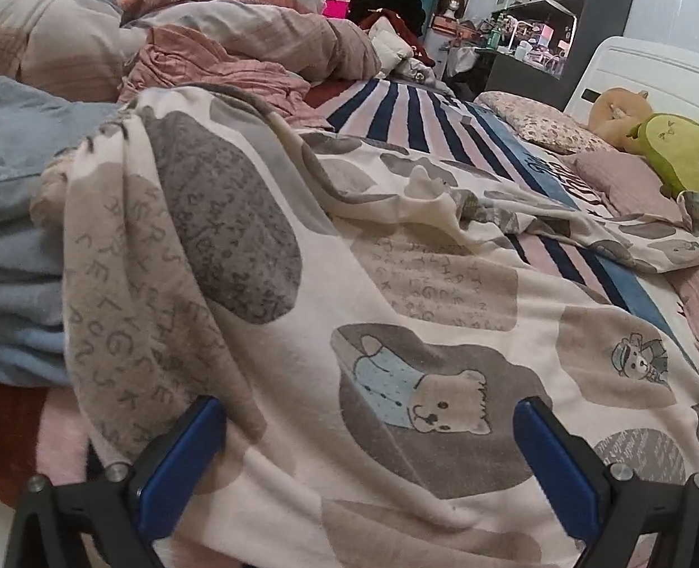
Input: In this picture, how far from the camera is the spot at pixel (545, 292) in centimeters? Answer in JSON.
Output: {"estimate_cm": 20.9}
Input: Based on this photo, what's the distance between the spot at pixel (214, 421) and the spot at pixel (541, 181) in centimeters? Answer in JSON.
Output: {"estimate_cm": 62.9}
Input: How big is the depth gap between the spot at pixel (237, 97) and the spot at pixel (91, 269) in centimeters? Answer in JSON.
Output: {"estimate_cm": 11.4}
Input: I'd like the distance from the camera to the spot at pixel (642, 144). Report lengths in centimeters. Answer in JSON.
Output: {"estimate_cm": 57.3}
Input: Quick one: depth of the spot at pixel (541, 181) in centimeters? Answer in JSON.
Output: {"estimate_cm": 53.2}
